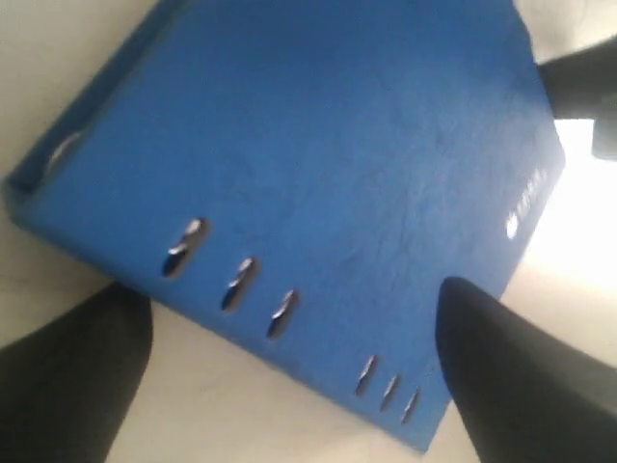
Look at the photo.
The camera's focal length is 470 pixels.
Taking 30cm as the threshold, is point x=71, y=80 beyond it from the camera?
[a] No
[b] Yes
a

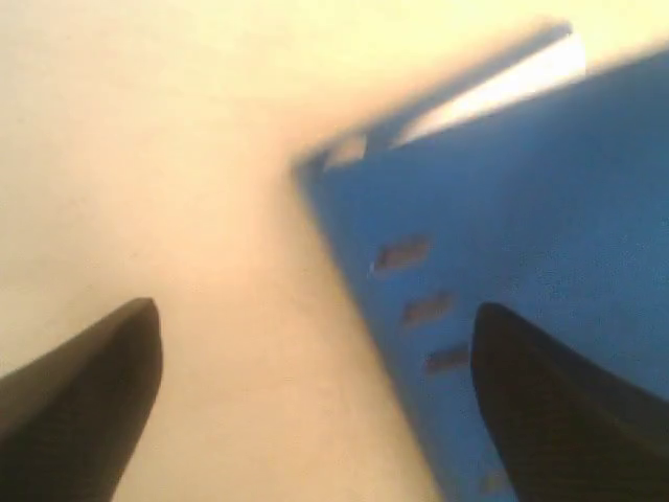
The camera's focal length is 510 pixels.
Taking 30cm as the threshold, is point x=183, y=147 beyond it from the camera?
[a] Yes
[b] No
b

